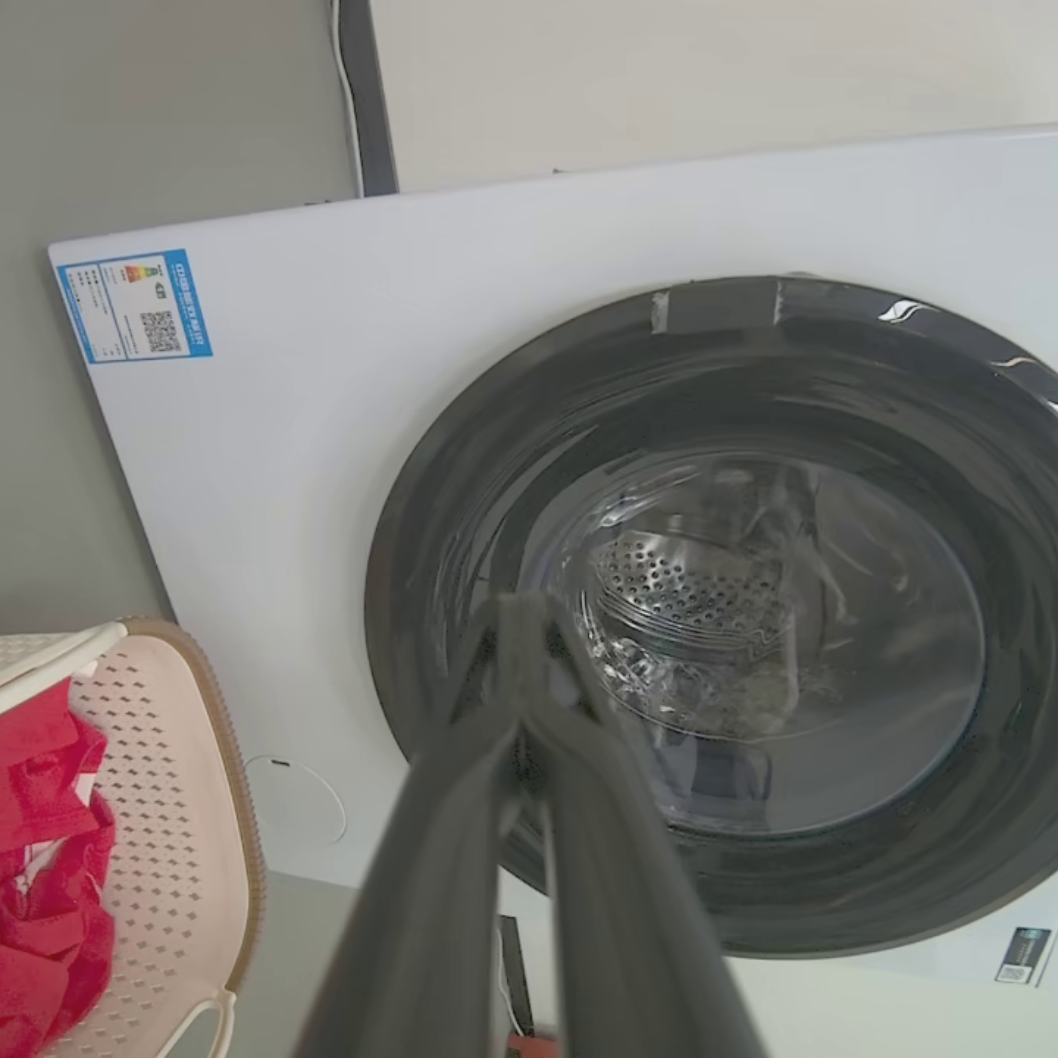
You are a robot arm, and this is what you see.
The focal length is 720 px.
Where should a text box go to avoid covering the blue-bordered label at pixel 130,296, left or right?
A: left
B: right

B: right

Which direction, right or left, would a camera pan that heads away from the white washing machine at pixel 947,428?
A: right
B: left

B: left

